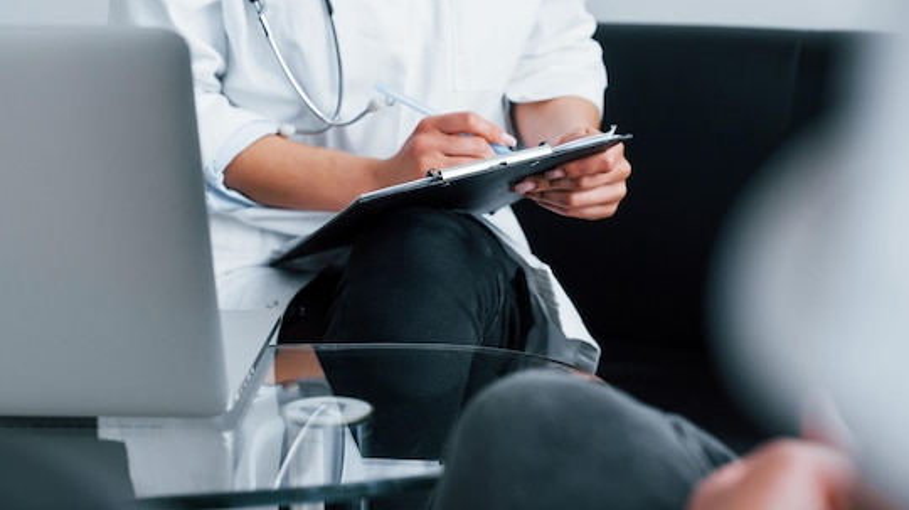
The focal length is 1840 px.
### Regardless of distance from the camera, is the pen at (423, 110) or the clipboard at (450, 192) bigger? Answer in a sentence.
In reality, between the pen at (423, 110) and the clipboard at (450, 192), the bigger object is the clipboard.

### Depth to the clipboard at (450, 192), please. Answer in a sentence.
The depth of the clipboard at (450, 192) is 147 cm.

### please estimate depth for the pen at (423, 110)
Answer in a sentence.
Seen from the camera, the pen at (423, 110) lies at a depth of 162 cm.

